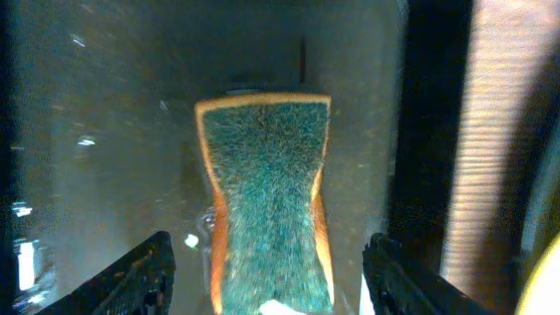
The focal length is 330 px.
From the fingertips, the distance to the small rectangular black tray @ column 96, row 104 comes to 10.1 centimeters.
